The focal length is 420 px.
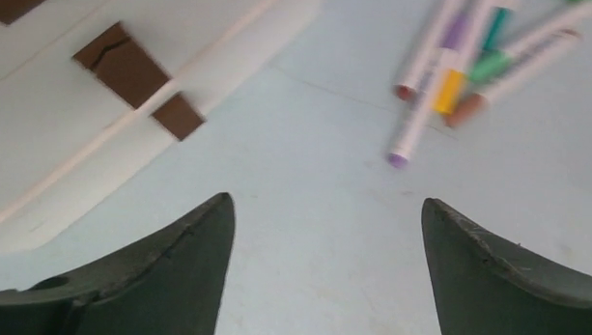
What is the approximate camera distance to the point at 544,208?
285 mm

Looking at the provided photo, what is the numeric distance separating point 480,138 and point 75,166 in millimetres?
253

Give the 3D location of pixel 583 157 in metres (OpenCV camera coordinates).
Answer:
(0.214, -0.007, 0.290)

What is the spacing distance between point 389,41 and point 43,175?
227mm

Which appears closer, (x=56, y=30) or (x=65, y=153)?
(x=56, y=30)

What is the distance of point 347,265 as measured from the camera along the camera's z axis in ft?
0.912

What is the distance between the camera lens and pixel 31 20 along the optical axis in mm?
113

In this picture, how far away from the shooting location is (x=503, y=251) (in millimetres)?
91

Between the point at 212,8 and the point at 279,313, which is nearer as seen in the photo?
the point at 212,8

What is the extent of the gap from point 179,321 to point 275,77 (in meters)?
0.213

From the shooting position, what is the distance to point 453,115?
0.283 m

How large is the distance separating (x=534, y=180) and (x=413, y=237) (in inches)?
3.94

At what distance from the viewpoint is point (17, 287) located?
0.272m

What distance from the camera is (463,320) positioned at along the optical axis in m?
0.103

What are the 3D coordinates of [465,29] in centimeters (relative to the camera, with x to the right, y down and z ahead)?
(12.4, -10.0, 28.9)

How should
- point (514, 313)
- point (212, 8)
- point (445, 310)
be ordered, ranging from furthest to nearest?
point (212, 8) > point (445, 310) > point (514, 313)

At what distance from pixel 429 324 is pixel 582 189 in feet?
0.496

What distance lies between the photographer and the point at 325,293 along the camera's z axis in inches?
10.86

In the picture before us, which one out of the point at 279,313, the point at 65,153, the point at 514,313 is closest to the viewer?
the point at 514,313

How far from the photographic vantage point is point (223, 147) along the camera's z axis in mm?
284

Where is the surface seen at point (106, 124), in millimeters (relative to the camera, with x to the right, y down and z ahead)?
(-87, -20, 198)

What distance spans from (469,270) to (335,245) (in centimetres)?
18.5

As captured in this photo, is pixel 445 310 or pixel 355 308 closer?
pixel 445 310
